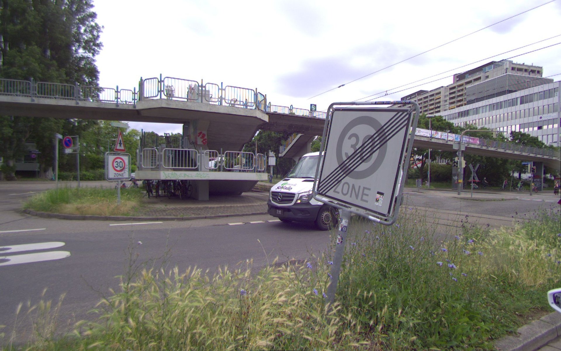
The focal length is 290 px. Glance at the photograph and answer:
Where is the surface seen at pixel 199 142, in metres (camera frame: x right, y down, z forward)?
(-4.37, -1.79, 15.16)

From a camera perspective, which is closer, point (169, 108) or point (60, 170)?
point (169, 108)

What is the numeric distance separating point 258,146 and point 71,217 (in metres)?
49.3

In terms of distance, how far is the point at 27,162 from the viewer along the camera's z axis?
43564 millimetres

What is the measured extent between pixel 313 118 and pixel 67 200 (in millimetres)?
18134

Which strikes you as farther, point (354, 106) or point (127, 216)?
point (127, 216)

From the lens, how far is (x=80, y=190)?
12.5 meters

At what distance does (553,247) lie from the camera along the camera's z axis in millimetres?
4848

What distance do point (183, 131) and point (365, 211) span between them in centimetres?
1652

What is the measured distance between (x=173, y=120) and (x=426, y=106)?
22389 millimetres

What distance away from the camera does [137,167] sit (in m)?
12.3

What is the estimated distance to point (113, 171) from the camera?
10376 mm

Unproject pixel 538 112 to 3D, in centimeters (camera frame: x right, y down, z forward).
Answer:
(6930, -1691, 7787)

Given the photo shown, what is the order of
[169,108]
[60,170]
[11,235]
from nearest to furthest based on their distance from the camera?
[11,235] < [169,108] < [60,170]

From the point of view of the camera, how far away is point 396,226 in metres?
8.29

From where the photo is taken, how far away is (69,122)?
1701 inches

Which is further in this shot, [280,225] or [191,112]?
[191,112]

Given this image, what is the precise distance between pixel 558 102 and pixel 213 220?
330 ft

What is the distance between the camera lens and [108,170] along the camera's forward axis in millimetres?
10201

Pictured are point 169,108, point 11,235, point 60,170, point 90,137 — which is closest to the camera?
point 11,235

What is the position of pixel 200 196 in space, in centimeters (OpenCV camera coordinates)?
(-416, 91, 1446)

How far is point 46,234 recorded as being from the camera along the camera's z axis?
256 inches

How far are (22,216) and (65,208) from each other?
1.09m
